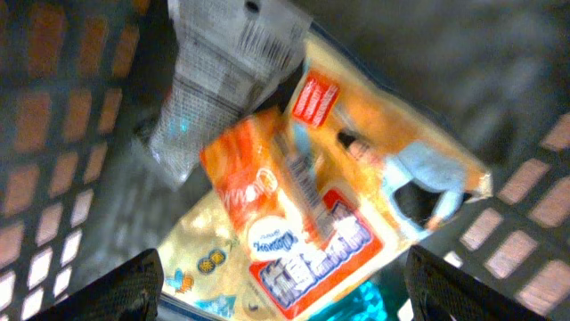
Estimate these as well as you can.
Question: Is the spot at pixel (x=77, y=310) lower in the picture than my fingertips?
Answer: yes

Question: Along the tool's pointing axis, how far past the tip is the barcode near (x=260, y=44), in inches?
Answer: about 4.0 inches

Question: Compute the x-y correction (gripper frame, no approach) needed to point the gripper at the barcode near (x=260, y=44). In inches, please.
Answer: left: 0.5 inches, up: 2.4 inches

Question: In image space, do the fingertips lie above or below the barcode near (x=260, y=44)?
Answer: below

